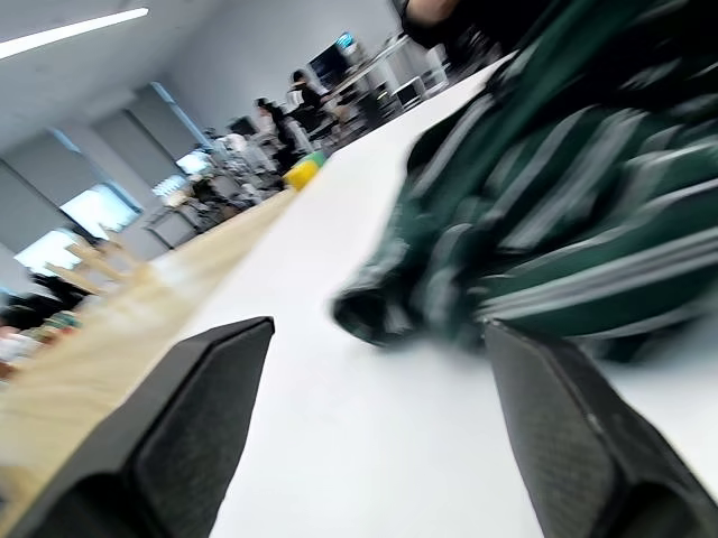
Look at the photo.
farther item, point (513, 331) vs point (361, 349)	Point (361, 349).
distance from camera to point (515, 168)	15.8 centimetres.
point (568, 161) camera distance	14.6 centimetres.
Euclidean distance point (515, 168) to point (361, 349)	12.6 centimetres.
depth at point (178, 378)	6.1 centimetres.
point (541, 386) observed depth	6.7 centimetres.
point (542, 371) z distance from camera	6.6 centimetres.
